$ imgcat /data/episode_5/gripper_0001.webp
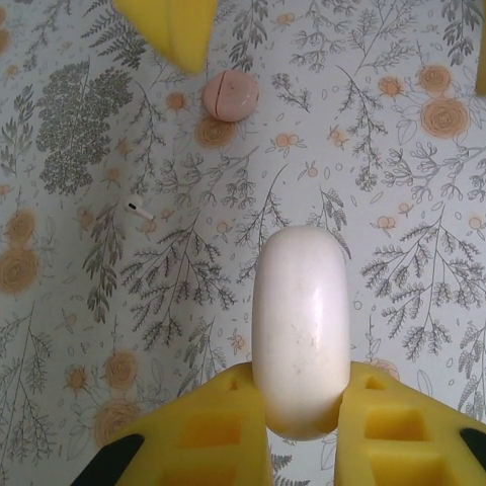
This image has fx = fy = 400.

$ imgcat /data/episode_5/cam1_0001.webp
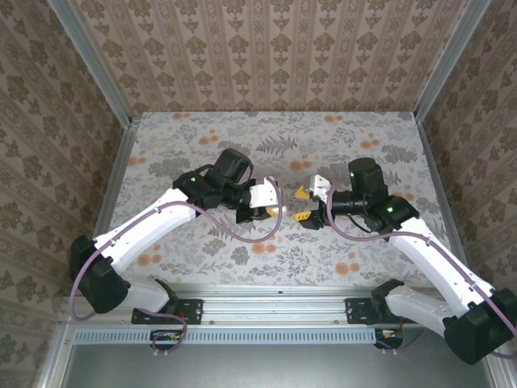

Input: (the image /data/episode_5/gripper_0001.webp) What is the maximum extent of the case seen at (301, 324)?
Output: Approx. 45 mm.
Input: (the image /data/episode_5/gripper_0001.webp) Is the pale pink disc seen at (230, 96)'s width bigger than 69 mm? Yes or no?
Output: No.
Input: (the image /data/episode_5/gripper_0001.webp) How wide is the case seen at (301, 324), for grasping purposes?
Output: Approx. 20 mm.
